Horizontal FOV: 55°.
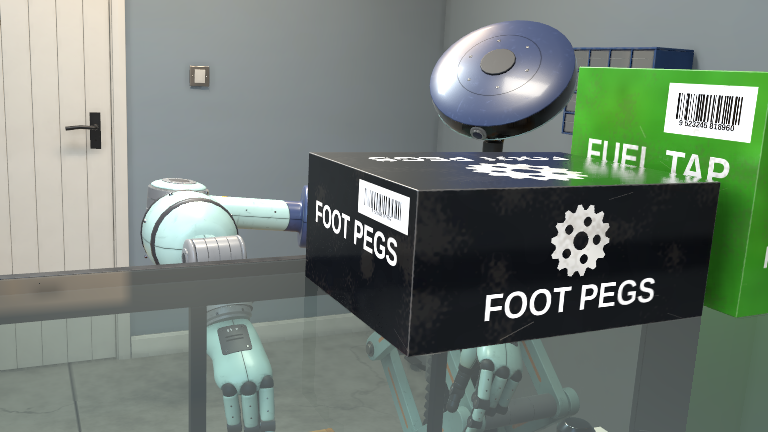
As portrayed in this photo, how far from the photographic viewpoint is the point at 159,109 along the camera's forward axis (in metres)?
3.119

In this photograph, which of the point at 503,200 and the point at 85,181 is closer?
the point at 503,200

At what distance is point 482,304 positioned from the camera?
0.405 metres

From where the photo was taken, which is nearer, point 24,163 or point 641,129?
point 641,129

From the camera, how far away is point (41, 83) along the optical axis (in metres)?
2.906

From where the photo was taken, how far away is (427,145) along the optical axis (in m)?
3.719

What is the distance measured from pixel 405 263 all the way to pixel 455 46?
43.12 inches

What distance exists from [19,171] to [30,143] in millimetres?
120

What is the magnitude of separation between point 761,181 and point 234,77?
9.711 feet

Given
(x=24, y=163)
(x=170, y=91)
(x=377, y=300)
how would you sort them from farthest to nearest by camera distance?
(x=170, y=91), (x=24, y=163), (x=377, y=300)

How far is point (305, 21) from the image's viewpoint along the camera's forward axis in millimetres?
3319

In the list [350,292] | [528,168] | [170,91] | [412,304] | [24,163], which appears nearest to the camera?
[412,304]

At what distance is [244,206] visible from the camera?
120.9 centimetres

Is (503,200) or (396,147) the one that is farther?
(396,147)

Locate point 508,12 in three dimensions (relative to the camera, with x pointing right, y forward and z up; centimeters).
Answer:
(53.3, 315.3, 87.2)

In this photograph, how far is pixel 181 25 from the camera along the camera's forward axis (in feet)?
10.140

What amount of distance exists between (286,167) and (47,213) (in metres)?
1.031

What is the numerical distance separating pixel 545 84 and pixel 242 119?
2.210m

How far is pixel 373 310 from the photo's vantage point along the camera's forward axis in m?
0.427

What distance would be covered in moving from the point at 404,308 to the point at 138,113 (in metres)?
2.927

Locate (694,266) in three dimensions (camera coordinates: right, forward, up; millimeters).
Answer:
(200, 473, -32)

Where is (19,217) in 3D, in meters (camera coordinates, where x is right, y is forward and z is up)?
(-1.469, 2.967, -0.006)

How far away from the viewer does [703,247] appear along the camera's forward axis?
1.554ft
